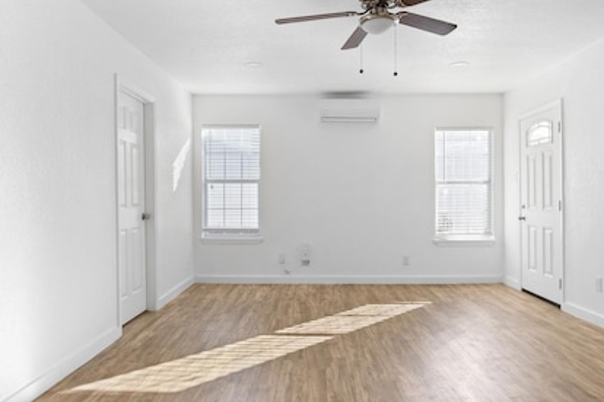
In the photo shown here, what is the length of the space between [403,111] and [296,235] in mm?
2144

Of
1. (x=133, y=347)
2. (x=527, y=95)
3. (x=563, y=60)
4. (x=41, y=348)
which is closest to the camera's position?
(x=41, y=348)

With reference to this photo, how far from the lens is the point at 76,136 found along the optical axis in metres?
3.63

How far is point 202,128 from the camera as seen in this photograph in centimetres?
703

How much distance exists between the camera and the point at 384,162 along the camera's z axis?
696 centimetres

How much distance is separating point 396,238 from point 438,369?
3567mm

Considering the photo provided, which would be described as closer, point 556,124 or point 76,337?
point 76,337

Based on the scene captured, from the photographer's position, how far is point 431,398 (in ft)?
9.68

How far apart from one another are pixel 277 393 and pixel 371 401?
53 centimetres

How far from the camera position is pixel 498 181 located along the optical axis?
22.7 ft

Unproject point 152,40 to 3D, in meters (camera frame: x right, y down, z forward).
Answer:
(-1.28, -1.38, 4.59)

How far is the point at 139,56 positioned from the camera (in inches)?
194

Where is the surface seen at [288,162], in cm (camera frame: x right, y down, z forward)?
(-18, -51, 699)

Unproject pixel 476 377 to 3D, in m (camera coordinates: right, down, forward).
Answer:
(1.09, 1.11, 3.29)

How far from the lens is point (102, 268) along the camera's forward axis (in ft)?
13.2

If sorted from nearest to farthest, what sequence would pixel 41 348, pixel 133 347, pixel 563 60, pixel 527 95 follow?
pixel 41 348 → pixel 133 347 → pixel 563 60 → pixel 527 95

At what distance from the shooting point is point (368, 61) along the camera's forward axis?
5.32m

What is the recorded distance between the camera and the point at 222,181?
706cm

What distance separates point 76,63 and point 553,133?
4.53 meters

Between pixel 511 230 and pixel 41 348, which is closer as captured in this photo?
pixel 41 348

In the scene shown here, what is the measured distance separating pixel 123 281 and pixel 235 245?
2.41 metres

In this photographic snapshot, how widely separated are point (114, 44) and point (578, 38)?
3.89 m
